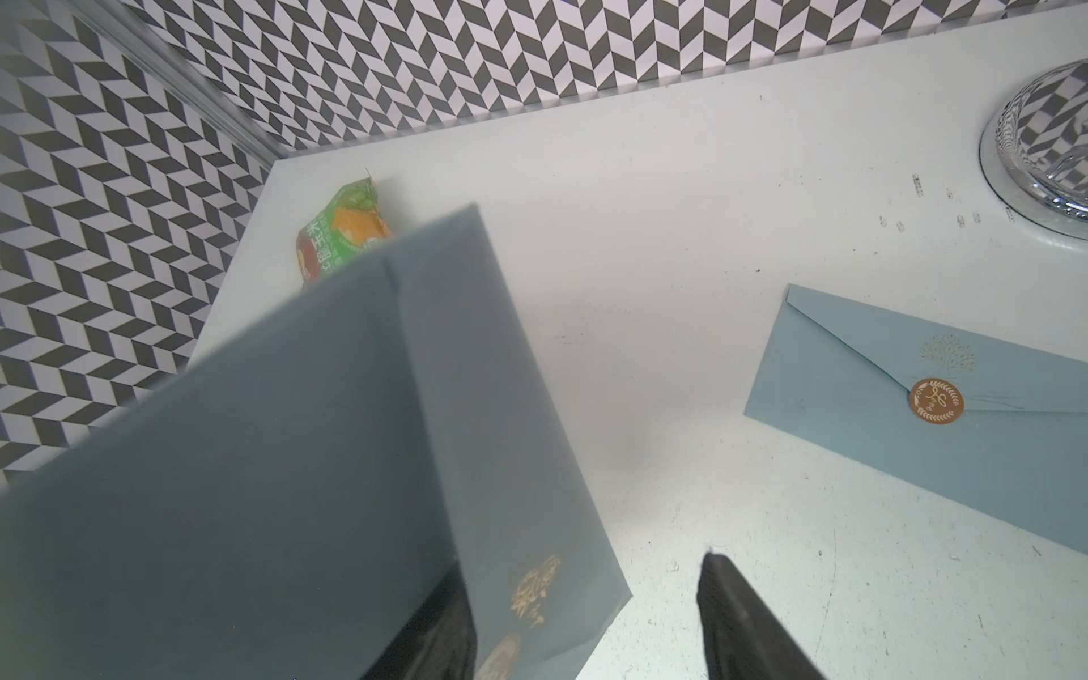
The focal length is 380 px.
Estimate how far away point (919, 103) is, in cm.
33.2
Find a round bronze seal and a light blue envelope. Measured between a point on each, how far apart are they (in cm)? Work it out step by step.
Round bronze seal: at (935, 395), depth ≈ 25.6 cm
Light blue envelope: at (848, 355), depth ≈ 28.0 cm
Gap in the image plane ≈ 4.8 cm
Depth gap = 28.0 − 25.6 = 2.4 cm
Distance = √(gap in the image plane² + depth gap²) = √(4.8² + 2.4²) = 5.4 cm
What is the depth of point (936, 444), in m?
0.248
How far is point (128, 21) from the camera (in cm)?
43.6
